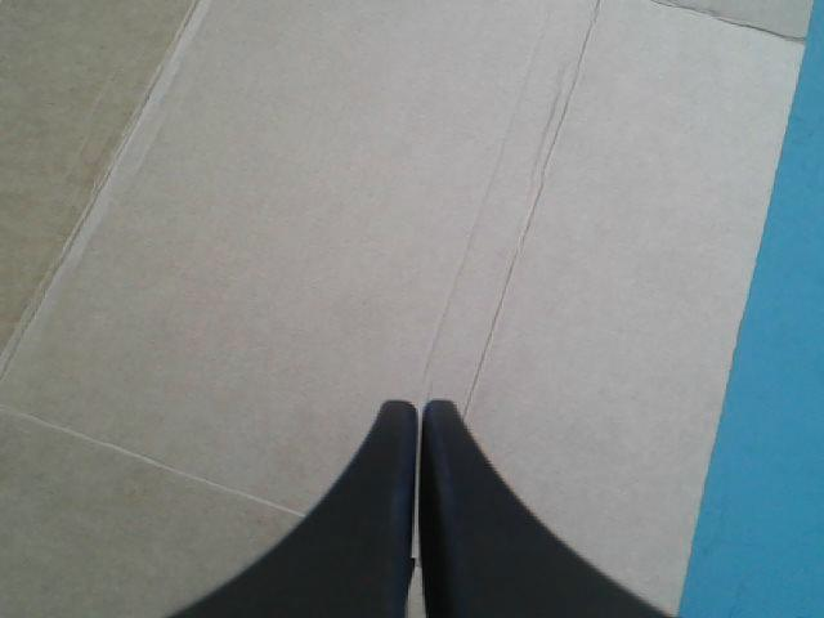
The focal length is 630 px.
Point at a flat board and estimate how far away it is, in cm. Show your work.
Position in the image: (322, 193)
Edges: (110, 179), (738, 323)
Apparent span = sqrt((738 - 110)**2 + (323 - 179)**2) = 644 px
Physical span ~ 28.3 cm
Distance from the camera = focal length * physical span / apparent span = 630 * 28.3 / 644 = 27.7 cm
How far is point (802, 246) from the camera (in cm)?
28.1
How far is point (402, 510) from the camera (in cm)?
8.2
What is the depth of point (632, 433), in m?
0.26
